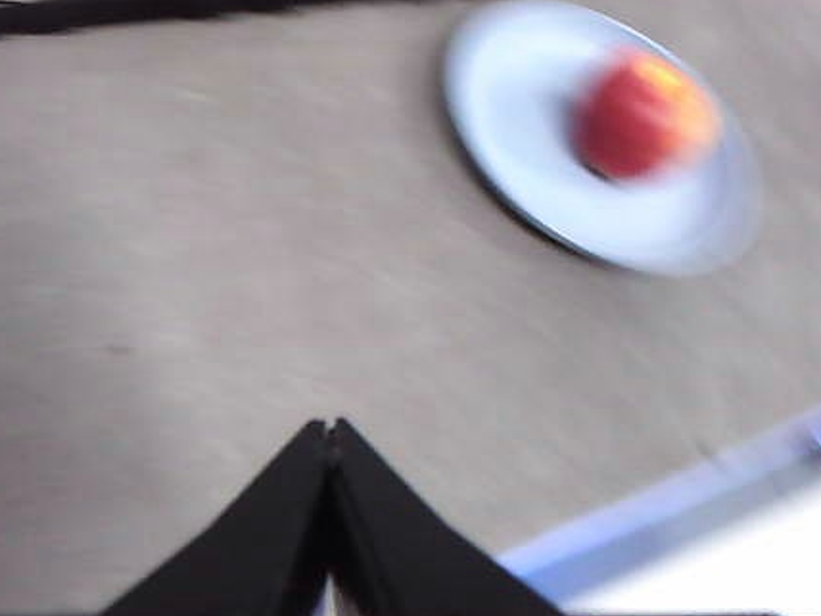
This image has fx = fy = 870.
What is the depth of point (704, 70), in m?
0.63
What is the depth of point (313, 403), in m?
0.43
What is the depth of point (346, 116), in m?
0.52
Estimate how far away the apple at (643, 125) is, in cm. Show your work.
Real span ≈ 7.5 cm
Opposite edges: (595, 77), (683, 165)
Apparent span = √((683 − 595)² + (165 − 77)²) = 124 px
Depth = focal length × real span / apparent span = 870 × 7.5 / 124 = 52.6 cm
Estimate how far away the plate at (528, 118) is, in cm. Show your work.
Real span ≈ 23.2 cm
Opposite edges: (447, 50), (757, 227)
Apparent span = √((757 − 447)² + (227 − 50)²) = 357 px
Depth = focal length × real span / apparent span = 870 × 23.2 / 357 = 56.5 cm
